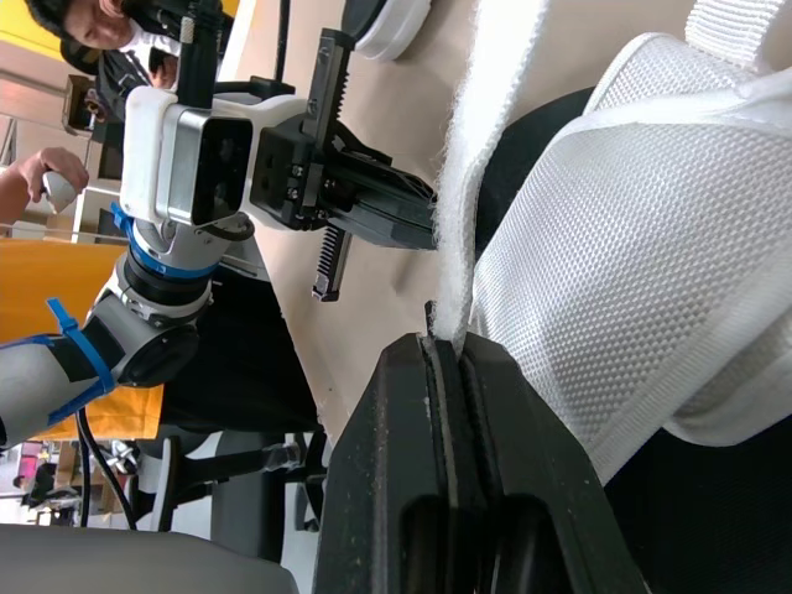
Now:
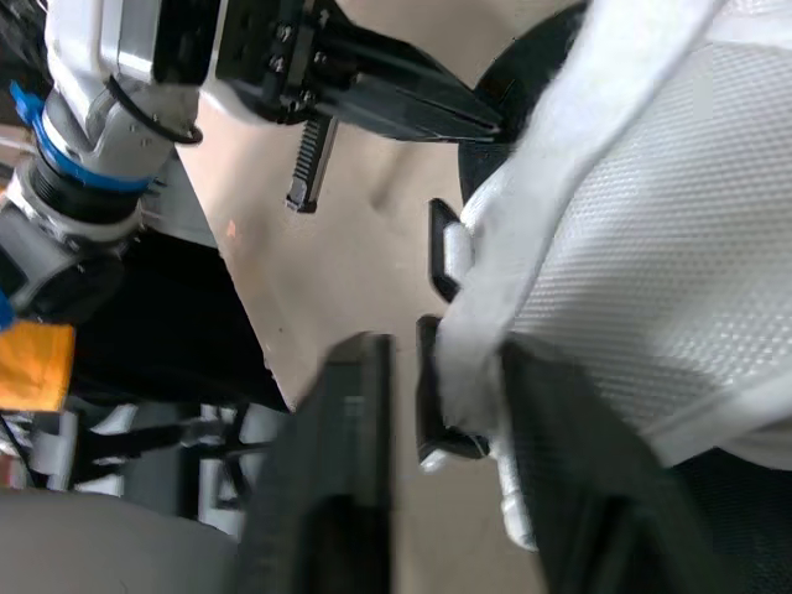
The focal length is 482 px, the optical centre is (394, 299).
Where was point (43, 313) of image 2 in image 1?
[137, 378]
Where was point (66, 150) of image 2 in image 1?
[148, 250]
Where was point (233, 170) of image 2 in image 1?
[289, 242]
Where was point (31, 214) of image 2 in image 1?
[125, 300]
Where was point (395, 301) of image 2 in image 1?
hidden
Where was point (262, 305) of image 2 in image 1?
[313, 366]
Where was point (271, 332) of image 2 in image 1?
[320, 391]
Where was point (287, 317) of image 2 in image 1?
[332, 379]
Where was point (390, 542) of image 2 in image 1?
on the gripper
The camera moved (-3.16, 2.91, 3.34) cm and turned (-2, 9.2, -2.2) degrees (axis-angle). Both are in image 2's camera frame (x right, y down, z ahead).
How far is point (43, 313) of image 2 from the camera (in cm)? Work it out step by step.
Match in image 1: (137, 378)
Lens distortion: small
Without the rotation = (137, 378) rotated by (2, -9.2, 2.2) degrees = (26, 356)
Shift in y = 356 - 313 = 43 px
Pixels from centre = 356 - 299 = 57 px
Depth = (focal length * move down - pixels from centre * move ahead) / shift = (482 * 2.91 - 57 * 3.34) / 43 = (1402.62 - 190.38) / 43 = 1212.24 / 43 = 28.2 cm
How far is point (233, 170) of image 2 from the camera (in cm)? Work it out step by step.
Match in image 1: (289, 242)
Lens distortion: small
Without the rotation = (289, 242) rotated by (2, -9.2, 2.2) degrees = (206, 216)
Shift in y = 216 - 170 = 46 px
Pixels from centre = 216 - 299 = -83 px
Depth = (focal length * move down - pixels from centre * move ahead) / shift = (482 * 2.91 - (-83) * 3.34) / 46 = (1402.62 - (-277.22)) / 46 = 1679.84 / 46 = 36.5 cm
